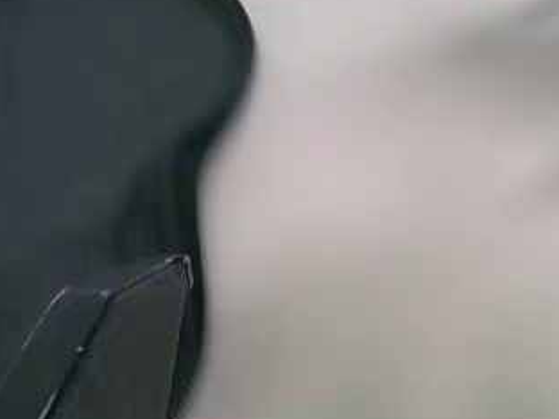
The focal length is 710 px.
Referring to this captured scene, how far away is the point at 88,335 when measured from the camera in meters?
0.072

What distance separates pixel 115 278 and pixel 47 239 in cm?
14.2

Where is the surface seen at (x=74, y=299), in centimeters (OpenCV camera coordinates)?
(-2.2, 1.0, 7.9)

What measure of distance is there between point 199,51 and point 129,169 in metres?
0.070

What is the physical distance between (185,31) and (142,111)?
0.175 ft

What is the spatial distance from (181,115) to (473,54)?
0.117 meters

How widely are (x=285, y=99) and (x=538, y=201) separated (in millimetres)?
100

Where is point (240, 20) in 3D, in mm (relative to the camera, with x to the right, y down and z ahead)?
(-15, -78, 297)

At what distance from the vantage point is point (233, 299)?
20.3 centimetres

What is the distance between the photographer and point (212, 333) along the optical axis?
19.6cm

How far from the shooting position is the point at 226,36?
293 millimetres

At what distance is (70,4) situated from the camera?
322 mm

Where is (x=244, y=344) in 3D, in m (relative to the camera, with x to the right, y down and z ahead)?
(-0.009, 0.037, 0.193)

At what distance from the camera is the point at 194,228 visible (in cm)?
22.1

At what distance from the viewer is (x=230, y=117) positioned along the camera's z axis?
258 mm

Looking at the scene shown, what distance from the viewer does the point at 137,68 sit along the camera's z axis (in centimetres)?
28.2

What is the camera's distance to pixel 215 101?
26.2cm

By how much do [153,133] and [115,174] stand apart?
23mm
